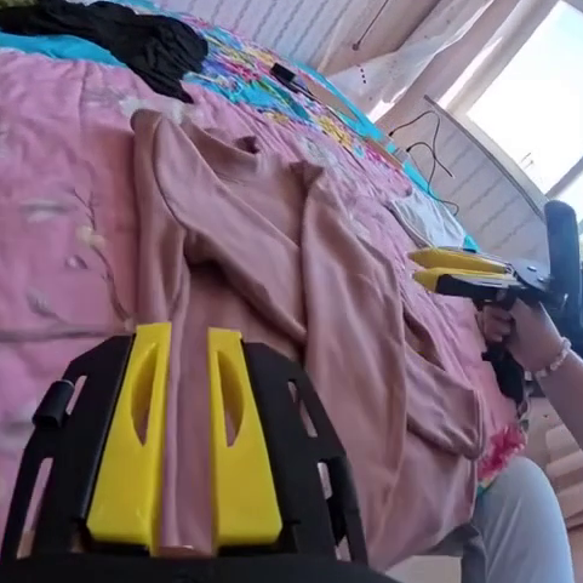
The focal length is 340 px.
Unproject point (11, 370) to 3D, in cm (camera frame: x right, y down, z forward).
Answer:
(-19.9, 5.5, 18.3)

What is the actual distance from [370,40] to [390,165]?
1.371 m

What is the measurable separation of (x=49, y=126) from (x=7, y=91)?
0.129m

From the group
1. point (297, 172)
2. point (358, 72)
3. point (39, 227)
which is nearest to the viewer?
point (39, 227)

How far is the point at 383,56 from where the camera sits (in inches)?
80.35

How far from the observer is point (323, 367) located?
37.6cm

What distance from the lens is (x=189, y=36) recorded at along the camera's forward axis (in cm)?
89.4

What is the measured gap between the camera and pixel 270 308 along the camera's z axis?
1.189 feet

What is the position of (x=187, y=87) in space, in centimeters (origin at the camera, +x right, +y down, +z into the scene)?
(-21.5, -48.5, 70.1)

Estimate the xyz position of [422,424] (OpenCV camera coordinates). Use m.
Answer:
(0.195, 0.181, 0.457)

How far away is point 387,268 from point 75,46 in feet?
2.788

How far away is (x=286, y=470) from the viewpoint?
0.235 feet

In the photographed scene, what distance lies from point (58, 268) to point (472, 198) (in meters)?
2.355

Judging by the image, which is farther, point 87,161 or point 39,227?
point 87,161

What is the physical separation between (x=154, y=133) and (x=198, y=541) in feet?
1.498

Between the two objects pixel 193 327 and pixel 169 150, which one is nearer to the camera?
pixel 193 327

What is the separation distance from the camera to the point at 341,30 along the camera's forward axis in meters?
1.953

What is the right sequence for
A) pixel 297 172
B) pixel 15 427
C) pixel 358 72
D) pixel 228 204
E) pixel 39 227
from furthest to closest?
pixel 358 72
pixel 297 172
pixel 228 204
pixel 39 227
pixel 15 427

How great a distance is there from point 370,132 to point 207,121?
1.185 metres

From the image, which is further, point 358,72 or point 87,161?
point 358,72

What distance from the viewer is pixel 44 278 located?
24.0cm

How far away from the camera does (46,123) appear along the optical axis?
359 millimetres

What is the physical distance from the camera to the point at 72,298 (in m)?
0.247
